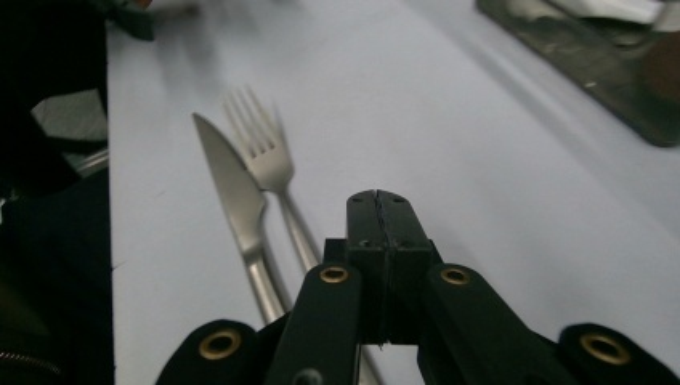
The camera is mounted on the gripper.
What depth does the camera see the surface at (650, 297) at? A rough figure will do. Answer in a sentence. The camera sees the surface at (650, 297) at a depth of 0.13 m.
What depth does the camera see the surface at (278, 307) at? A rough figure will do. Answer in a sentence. The camera sees the surface at (278, 307) at a depth of 0.15 m.
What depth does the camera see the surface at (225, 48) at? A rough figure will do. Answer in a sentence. The camera sees the surface at (225, 48) at a depth of 0.27 m.
